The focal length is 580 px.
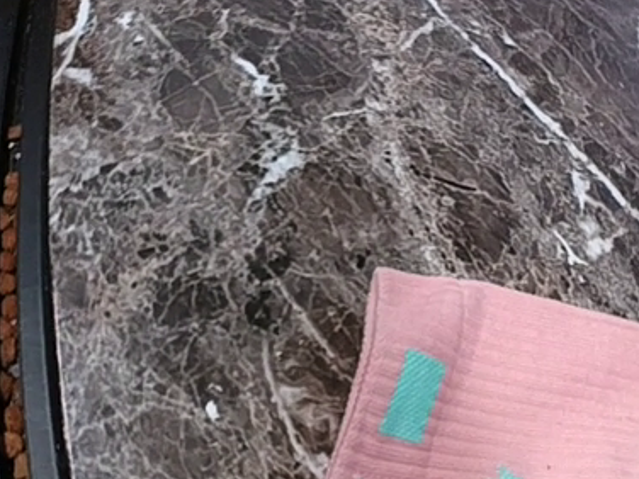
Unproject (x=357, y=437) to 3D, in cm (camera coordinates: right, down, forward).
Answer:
(1.0, 5.4, 15.3)

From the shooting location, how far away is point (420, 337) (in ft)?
0.57

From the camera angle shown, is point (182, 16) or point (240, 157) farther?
point (182, 16)

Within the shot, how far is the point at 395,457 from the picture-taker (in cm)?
15.0

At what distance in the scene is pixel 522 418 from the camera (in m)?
0.16

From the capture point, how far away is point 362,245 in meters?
0.19

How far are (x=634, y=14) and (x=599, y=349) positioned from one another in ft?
0.88

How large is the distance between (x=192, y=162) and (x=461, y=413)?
0.12 m

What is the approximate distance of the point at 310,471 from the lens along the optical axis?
147 millimetres

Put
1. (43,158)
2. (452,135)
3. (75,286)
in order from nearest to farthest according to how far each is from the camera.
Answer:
(75,286) → (43,158) → (452,135)

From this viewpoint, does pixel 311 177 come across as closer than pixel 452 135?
Yes

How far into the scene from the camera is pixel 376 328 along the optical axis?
0.17m

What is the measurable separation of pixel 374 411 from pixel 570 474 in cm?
6.2

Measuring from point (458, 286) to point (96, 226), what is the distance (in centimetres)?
11.9

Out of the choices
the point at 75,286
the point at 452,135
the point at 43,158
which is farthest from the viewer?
the point at 452,135

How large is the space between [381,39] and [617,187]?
0.12m

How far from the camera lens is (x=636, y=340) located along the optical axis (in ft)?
0.59

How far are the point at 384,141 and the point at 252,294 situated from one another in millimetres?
84

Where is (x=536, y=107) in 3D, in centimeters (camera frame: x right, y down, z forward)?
(9.9, -6.0, 24.8)

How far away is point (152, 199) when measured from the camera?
0.19 m

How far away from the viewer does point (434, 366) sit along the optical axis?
0.17 meters

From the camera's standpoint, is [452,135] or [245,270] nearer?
[245,270]

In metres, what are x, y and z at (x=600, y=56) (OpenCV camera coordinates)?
(0.156, -0.101, 0.287)
